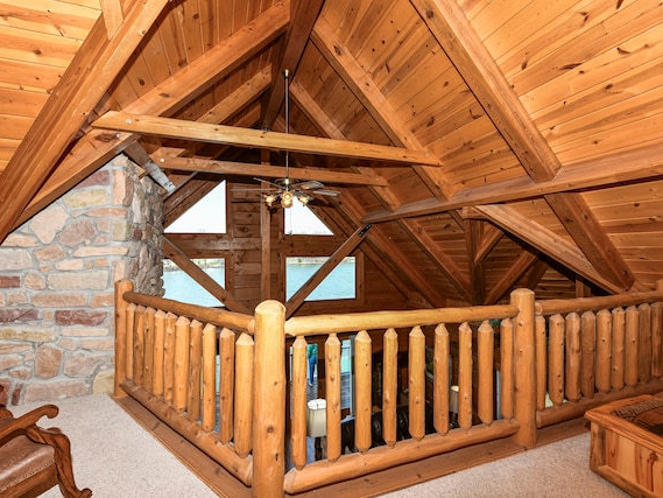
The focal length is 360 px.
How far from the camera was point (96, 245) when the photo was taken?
303cm

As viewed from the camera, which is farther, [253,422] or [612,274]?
[612,274]

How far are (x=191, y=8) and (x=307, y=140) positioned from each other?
136cm

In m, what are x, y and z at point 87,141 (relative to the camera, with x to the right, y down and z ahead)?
(-1.83, -0.80, 2.68)

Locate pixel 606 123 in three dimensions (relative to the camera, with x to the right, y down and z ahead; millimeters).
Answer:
(1780, -814, 2310)

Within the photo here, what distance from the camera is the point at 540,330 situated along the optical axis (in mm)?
2302

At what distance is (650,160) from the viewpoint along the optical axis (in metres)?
2.17

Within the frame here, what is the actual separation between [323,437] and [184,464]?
3.33 meters

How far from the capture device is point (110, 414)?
2669mm

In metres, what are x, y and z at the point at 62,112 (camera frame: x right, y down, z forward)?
(-1.48, -0.75, 1.97)

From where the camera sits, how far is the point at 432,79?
9.74ft

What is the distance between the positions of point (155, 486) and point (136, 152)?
2.66 m

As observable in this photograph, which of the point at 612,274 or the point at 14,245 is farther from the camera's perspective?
the point at 612,274

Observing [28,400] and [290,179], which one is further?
[290,179]

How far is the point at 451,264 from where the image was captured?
5528mm

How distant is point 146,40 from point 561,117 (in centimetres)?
283

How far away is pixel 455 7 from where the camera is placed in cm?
226

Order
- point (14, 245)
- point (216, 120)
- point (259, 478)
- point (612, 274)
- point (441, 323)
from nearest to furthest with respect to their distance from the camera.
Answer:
1. point (259, 478)
2. point (441, 323)
3. point (14, 245)
4. point (612, 274)
5. point (216, 120)

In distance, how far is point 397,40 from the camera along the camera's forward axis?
2.88 metres

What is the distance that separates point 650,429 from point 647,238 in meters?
1.80

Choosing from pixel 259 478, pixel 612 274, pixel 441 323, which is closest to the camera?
pixel 259 478

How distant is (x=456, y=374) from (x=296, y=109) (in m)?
5.39

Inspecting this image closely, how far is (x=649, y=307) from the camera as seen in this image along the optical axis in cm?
281
